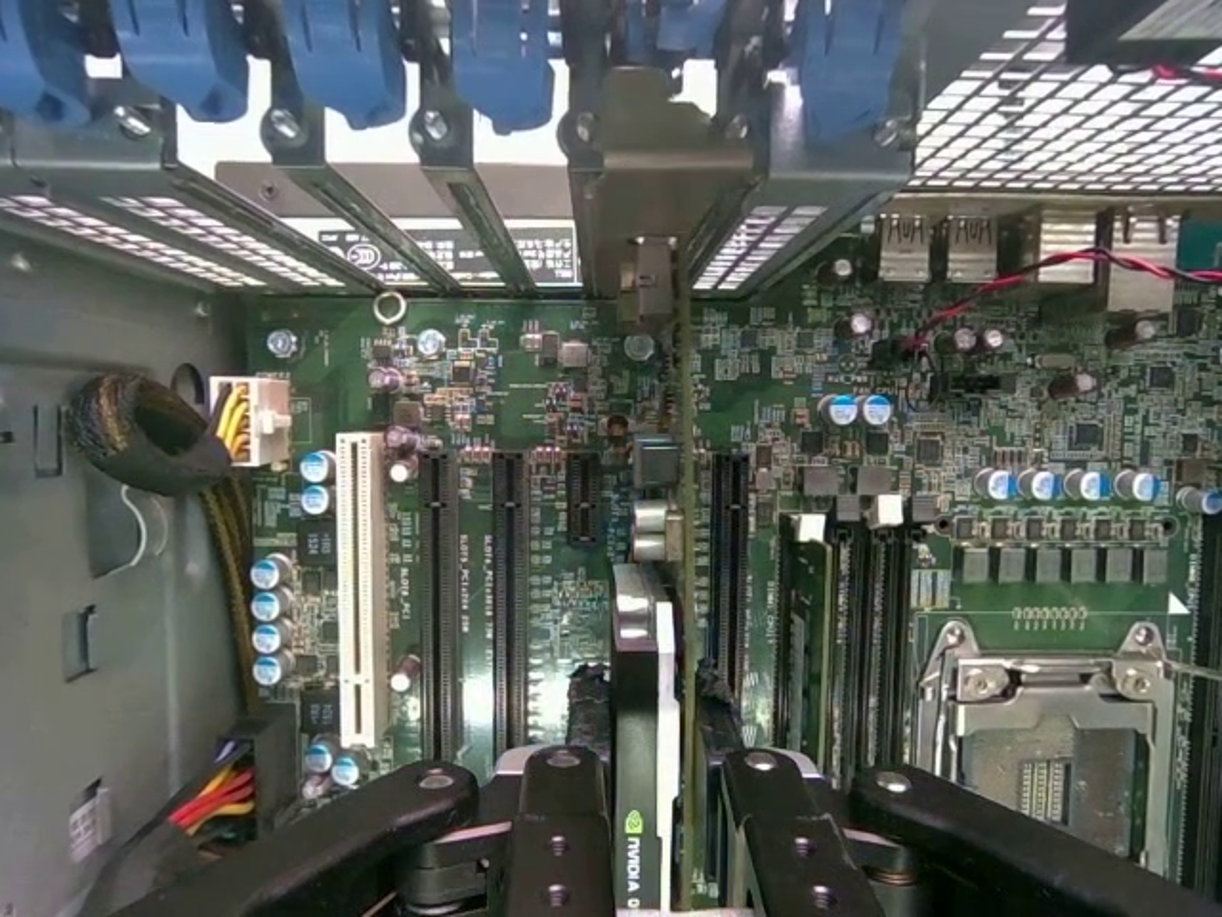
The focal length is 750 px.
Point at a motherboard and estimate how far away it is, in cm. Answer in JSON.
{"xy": [944, 574], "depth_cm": 21.6}
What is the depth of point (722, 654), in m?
0.216
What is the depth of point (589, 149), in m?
0.103
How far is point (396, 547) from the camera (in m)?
0.213
